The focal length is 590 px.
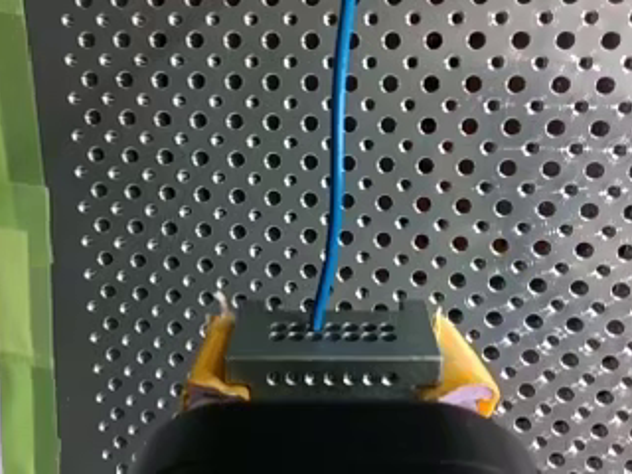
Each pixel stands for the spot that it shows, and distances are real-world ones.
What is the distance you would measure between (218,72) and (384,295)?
147 millimetres

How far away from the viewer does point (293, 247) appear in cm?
32.6

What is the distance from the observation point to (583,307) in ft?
1.000

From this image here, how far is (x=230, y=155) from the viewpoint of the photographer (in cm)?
32.0

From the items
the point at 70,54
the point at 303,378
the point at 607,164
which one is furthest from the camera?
the point at 70,54

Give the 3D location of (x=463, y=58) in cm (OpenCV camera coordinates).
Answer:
(7.1, -8.6, 28.8)

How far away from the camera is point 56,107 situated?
0.331m

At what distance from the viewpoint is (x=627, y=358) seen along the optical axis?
30.7 cm

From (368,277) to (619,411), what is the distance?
0.498ft

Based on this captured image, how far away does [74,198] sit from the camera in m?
0.342

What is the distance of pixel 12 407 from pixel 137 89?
0.222 meters

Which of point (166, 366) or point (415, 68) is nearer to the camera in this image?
point (415, 68)

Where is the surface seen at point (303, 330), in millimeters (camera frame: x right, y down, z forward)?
(-3, 19, 117)

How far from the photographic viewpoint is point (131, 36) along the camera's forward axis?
12.39 inches

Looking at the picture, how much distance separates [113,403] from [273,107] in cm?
20.8

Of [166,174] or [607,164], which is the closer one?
[607,164]

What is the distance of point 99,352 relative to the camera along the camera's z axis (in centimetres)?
36.3
